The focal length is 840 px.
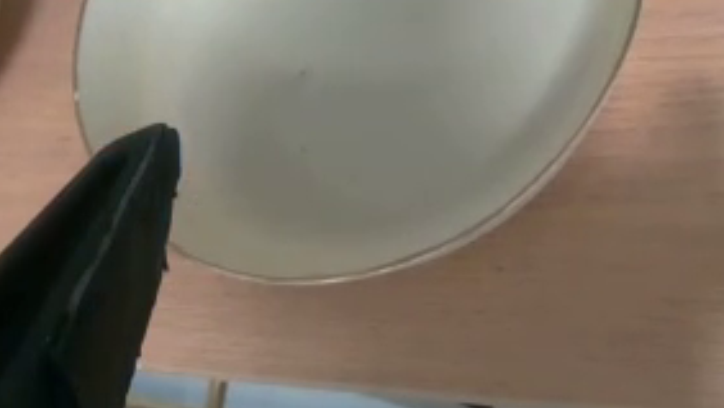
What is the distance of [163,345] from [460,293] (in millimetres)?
77

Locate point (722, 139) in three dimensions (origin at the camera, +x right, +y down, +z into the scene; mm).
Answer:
(83, -15, 186)

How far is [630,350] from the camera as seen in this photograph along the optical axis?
0.577ft

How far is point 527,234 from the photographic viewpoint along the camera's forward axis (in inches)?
7.68

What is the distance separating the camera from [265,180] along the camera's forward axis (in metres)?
0.220

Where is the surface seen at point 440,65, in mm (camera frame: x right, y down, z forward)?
(21, -36, 217)

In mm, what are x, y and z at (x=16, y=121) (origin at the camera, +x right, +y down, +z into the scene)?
(-105, -25, 268)

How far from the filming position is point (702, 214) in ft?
0.595

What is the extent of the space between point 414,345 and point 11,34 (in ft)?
0.590

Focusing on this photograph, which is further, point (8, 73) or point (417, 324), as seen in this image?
point (8, 73)

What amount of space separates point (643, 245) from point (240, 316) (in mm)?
99

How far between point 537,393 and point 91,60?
14.2cm

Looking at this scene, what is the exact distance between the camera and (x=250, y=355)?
207mm

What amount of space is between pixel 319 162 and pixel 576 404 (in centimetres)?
8.9

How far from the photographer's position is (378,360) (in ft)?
0.642

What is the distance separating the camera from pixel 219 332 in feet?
0.699

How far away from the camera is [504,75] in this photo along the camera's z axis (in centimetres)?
21.1

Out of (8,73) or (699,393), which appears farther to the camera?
(8,73)

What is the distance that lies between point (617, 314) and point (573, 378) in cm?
1.7

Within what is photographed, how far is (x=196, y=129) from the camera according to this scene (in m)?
0.231
